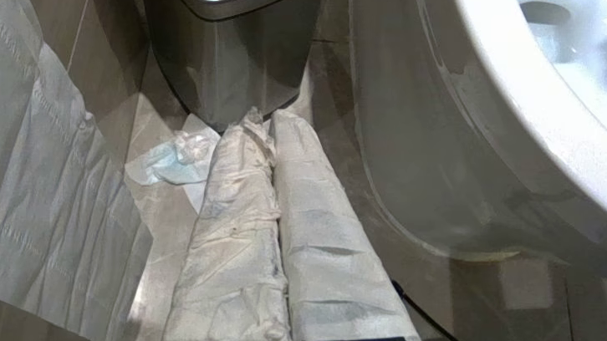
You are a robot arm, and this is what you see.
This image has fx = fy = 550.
the depth at the point at (x=518, y=333)?
around 29.5 inches
which one closer to camera, the point at (x=278, y=22) or the point at (x=123, y=197)?
the point at (x=123, y=197)
Which is at a greater distance from the camera, the point at (x=522, y=38) or the point at (x=438, y=259)?
the point at (x=438, y=259)
Could you check which is nearer to the camera, the point at (x=584, y=131) or the point at (x=163, y=128)?
the point at (x=584, y=131)
In three-dimensional space, how far apart are the point at (x=438, y=259) and the point at (x=518, y=333)?
around 5.1 inches
What's the spatial distance between the point at (x=163, y=128) and the point at (x=584, y=131)?
around 22.7 inches
From the point at (x=123, y=197), how far is the point at (x=522, y=38)?
around 11.7 inches
